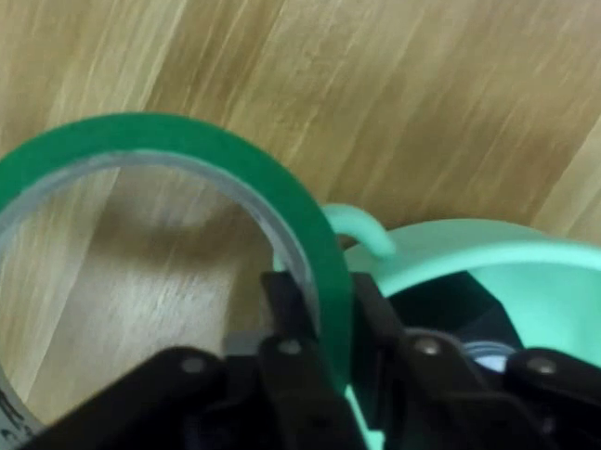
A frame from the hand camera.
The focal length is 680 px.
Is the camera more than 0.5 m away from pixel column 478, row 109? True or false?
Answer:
False
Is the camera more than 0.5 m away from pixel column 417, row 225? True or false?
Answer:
False
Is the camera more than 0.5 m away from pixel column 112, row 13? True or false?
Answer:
False
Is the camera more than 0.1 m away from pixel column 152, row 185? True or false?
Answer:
True
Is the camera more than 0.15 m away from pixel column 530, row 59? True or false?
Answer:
True
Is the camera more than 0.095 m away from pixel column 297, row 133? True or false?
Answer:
True
